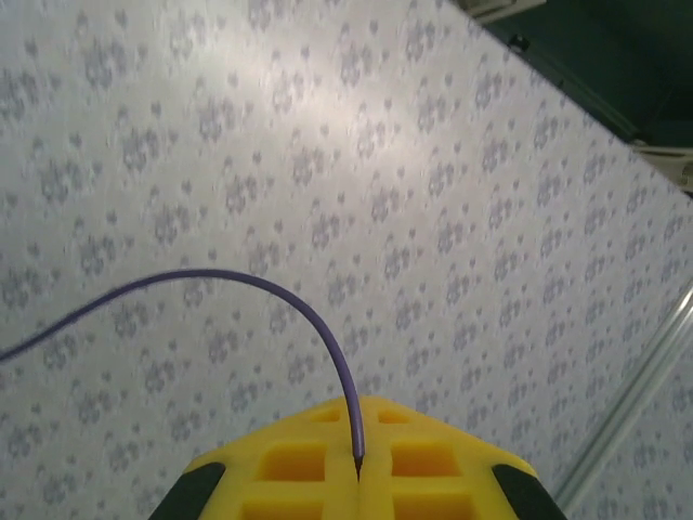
- how far away is the surface at (434, 22) from the camera in this shot
[millimetres] Reply in plain English.
- 508 millimetres.
- Out of the surface at (574, 69) and the surface at (408, 429), which one is the farther away? Reply in plain English.
- The surface at (574, 69) is the more distant one.
- Looking at this photo, what's the depth of the surface at (670, 480)? [millimetres] Reply in plain English.
- 747 millimetres.
- How much distance separates the camera from the surface at (554, 420)? [millimetres] Reply in plain English.
- Somewhere near 817 millimetres.
- Find the real distance, not the image one, between the surface at (574, 69) and the surface at (434, 22). [millimetres] Reply in plain English.
- About 3108 millimetres apart.
- Who is nearer to the camera, the surface at (109, 112) or the surface at (391, 186)? Reply in plain English.
- The surface at (109, 112) is closest.
- How far does the surface at (554, 420) sit from the surface at (408, 429)? [millimetres] Reply in plain English.
- About 883 millimetres apart.
